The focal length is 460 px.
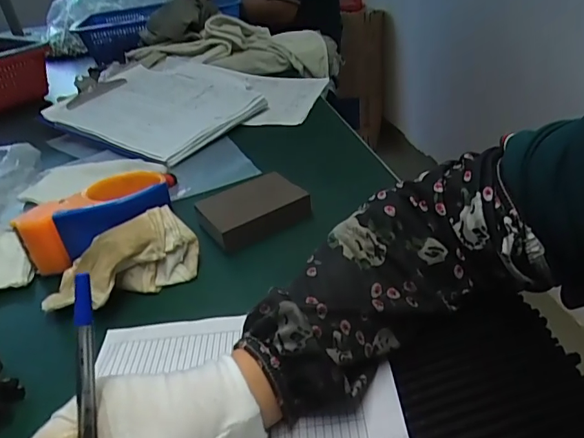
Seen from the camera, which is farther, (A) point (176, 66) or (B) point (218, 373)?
(A) point (176, 66)

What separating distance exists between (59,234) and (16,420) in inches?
6.19

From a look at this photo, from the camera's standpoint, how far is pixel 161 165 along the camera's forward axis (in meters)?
0.584

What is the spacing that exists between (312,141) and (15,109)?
2.082ft

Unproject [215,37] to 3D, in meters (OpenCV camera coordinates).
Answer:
(-0.151, -0.359, 0.909)

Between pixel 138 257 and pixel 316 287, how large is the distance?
0.591ft

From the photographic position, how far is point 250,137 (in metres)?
0.699

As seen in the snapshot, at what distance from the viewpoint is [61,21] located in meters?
1.360

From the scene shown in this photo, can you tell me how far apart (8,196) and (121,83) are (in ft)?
1.061

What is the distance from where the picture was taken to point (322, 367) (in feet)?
0.790

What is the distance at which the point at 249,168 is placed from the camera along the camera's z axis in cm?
56.1

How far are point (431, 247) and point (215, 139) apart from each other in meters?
0.440

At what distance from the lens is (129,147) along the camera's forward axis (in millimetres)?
639

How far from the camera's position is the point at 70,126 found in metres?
0.716

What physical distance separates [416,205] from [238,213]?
17.6 cm

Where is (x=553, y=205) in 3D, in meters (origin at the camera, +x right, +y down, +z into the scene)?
(0.138, -0.007, 0.243)

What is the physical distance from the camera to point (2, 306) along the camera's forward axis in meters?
0.431

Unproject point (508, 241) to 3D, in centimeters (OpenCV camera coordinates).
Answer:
(12.4, 1.3, 26.3)

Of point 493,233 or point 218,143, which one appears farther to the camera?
point 218,143

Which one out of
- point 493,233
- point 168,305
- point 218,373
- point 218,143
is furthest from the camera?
point 218,143

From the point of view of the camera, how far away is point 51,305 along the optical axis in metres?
0.371

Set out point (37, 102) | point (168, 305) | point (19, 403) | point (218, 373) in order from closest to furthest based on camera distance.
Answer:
1. point (218, 373)
2. point (19, 403)
3. point (168, 305)
4. point (37, 102)

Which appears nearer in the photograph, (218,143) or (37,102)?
(218,143)
